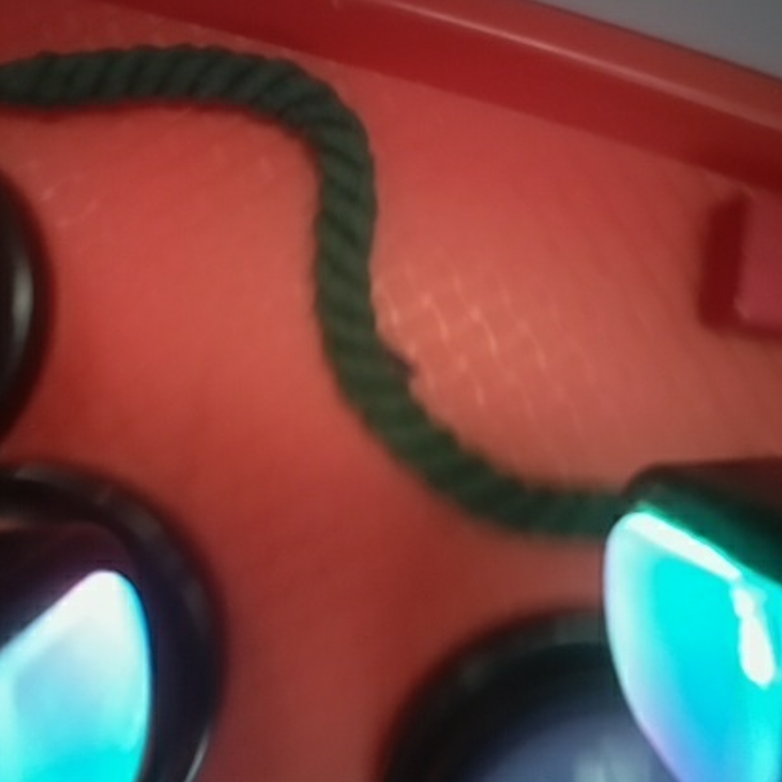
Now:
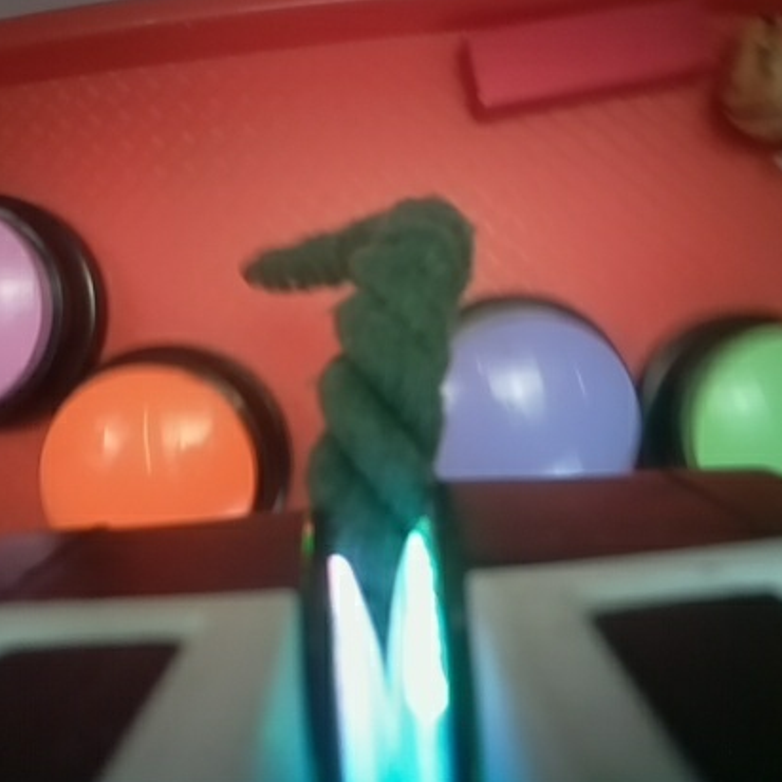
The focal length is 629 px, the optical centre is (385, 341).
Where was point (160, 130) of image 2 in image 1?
[230, 141]
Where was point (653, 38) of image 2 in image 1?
out of view
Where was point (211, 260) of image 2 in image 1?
[221, 368]
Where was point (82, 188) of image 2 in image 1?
[80, 179]
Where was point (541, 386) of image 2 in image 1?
out of view
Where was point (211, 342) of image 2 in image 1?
[169, 491]
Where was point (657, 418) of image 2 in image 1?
out of view
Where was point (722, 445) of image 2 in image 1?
out of view
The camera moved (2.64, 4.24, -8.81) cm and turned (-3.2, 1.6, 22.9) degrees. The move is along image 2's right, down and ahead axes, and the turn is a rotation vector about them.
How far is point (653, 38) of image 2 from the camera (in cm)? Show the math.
In image 1: out of view, so can't triangulate
Depth ≈ 22.1 cm
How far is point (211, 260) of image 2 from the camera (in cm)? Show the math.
In image 1: (221, 368)
Lens distortion: small
Corrected for the turn = (221, 368) rotated by (3.2, -1.6, -22.9) degrees = (220, 399)
Disparity in y = 399 - 260 = 139 px
Pixels from centre = 399 - 341 = 58 px
Depth = (focal length · move down - pixels from centre · move ahead) / disparity = (629 · 4.24 - 58 · (-8.81)) / 139 = (2666.96 - (-510.98)) / 139 = 3177.94 / 139 = 22.9 cm
